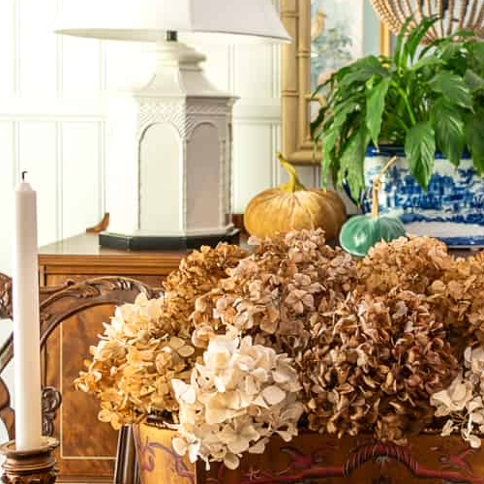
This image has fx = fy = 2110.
distance camera to the orange pumpkin: 3.6m
the blue and white ceramic planter depth: 3.6m
